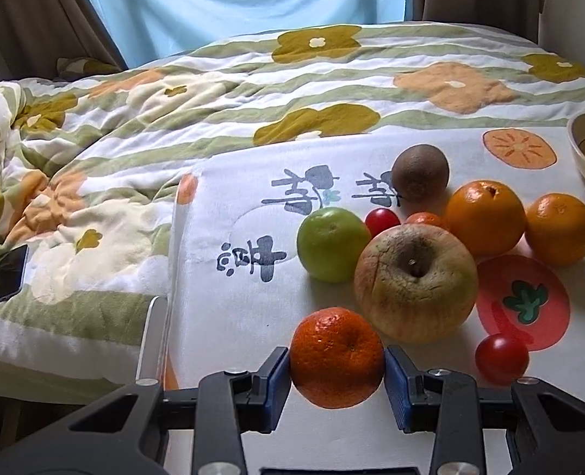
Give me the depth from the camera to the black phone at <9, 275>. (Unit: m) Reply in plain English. The black phone at <9, 275> lies at roughly 0.620 m from the camera.
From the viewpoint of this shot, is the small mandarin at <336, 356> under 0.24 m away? yes
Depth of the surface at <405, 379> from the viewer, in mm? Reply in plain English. The surface at <405, 379> lies at roughly 106 mm from the camera.
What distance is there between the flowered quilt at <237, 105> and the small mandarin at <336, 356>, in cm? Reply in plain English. Going straight from the flowered quilt at <237, 105> to the small mandarin at <336, 356> covers 89.3 cm.
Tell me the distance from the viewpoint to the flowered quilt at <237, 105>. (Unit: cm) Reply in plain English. The flowered quilt at <237, 105> has a depth from the camera of 93.6 cm.
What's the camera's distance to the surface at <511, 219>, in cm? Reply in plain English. The range from the camera to the surface at <511, 219> is 25.7 cm.
